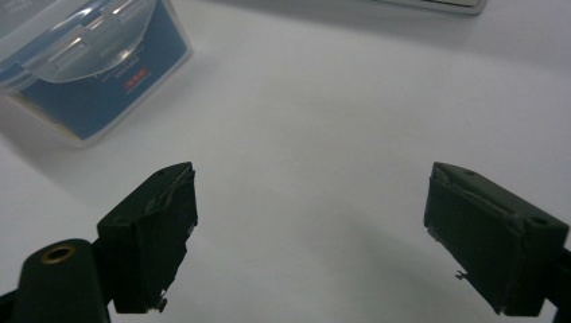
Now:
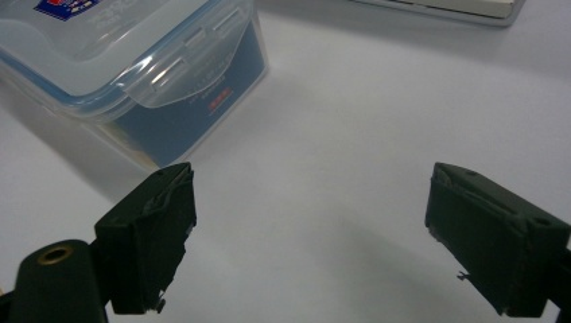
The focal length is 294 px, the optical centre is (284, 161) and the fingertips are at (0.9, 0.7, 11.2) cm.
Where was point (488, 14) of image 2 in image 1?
[453, 2]
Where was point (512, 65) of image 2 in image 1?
[481, 52]
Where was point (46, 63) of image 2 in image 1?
out of view
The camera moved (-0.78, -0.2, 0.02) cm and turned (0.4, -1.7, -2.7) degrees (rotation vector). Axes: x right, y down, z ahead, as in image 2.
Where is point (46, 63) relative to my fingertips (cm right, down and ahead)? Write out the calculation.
Same point in image 1: out of view, so can't triangulate
Depth by eye ≈ 13.9 cm
Right of the camera ≈ -11.4 cm
Down from the camera ≈ -4.7 cm
From the fingertips = (right, down, depth) - fingertips = (-11.4, -4.7, 13.9) - (0.9, 0.7, 11.2) = (-12.3, -5.4, 2.7) cm
Would closing now pinch that exact spot? no
